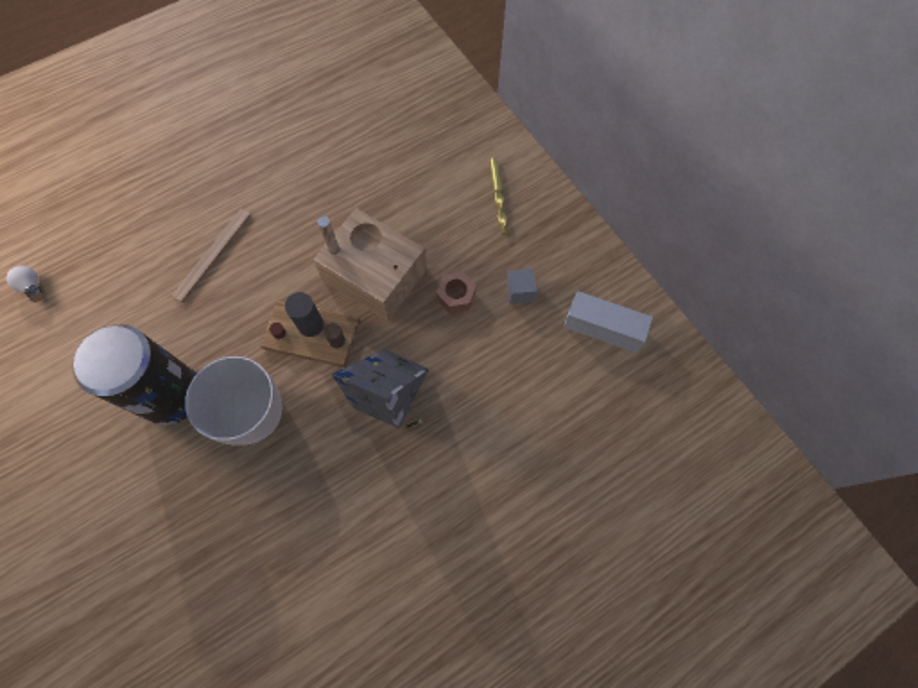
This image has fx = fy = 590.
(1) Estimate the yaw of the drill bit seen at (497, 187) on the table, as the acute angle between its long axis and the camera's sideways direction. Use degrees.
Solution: 84
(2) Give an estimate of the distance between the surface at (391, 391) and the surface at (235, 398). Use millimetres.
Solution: 196
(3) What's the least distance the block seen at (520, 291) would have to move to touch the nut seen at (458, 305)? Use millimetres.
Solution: 37
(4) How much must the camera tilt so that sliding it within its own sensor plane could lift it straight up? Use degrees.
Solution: 70
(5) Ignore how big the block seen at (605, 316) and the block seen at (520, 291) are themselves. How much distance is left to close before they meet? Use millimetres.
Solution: 40
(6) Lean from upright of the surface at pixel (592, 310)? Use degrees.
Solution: 89
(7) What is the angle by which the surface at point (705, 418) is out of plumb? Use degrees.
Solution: 90
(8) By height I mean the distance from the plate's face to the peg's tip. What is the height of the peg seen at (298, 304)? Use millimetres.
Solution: 53
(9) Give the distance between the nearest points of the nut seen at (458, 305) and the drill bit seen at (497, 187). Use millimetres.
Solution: 72
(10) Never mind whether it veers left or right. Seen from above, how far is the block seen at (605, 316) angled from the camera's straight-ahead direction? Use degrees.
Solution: 70
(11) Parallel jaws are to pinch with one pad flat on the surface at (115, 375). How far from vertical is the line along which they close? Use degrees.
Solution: 1
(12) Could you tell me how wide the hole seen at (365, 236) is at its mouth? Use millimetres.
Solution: 34
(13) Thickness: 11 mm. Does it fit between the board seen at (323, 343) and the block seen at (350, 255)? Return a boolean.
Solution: True
